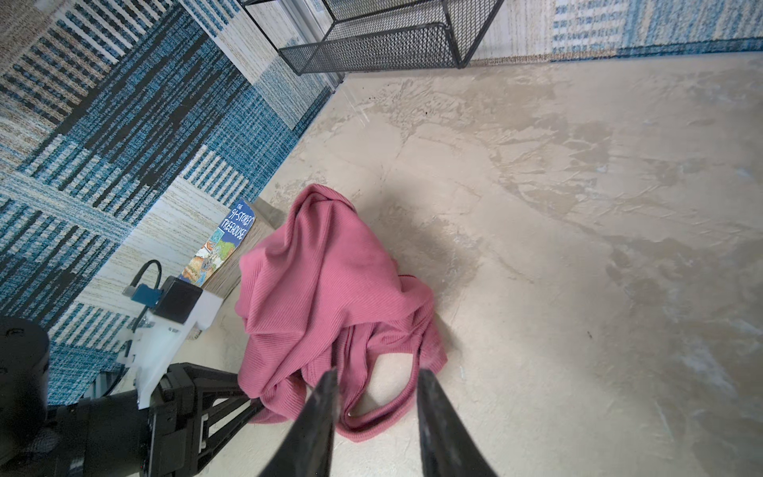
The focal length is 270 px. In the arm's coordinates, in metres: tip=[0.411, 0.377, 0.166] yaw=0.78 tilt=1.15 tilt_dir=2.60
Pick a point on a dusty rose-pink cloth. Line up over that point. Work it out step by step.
Dusty rose-pink cloth: at (327, 305)
Going straight down, the gripper lands at: (468, 413)
Offset right in the image ~ -0.082 m
Offset up in the image ~ 0.069 m
Image right, in the arm's axes = (cos(yaw), sin(yaw)) = (cos(0.78), sin(0.78)) = (0.711, 0.703)
Image up, in the arm's axes = (-sin(yaw), cos(yaw)) = (-0.703, 0.711)
Move = offset right * image right + offset up * image up = -0.082 * (0.711, 0.703) + 0.069 * (-0.703, 0.711) = (-0.107, -0.009) m
Target = tip + move = (0.411, 0.377) + (-0.107, -0.009) = (0.304, 0.368) m
Length of the move = sqrt((-0.107)**2 + (-0.009)**2) = 0.107 m
Lined up before the move (within 0.02 m)? 0.107 >= 0.02, so no
